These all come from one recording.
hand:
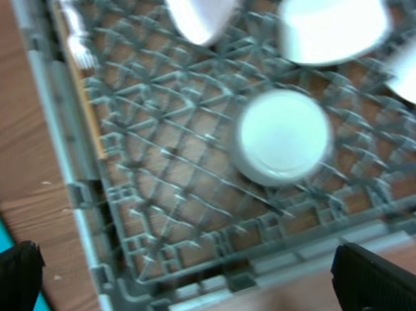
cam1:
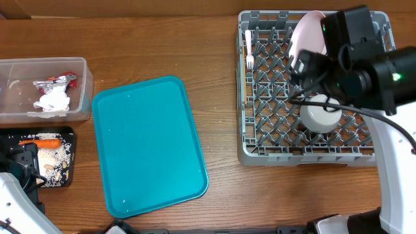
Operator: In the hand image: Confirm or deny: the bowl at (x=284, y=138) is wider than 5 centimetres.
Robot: Yes.
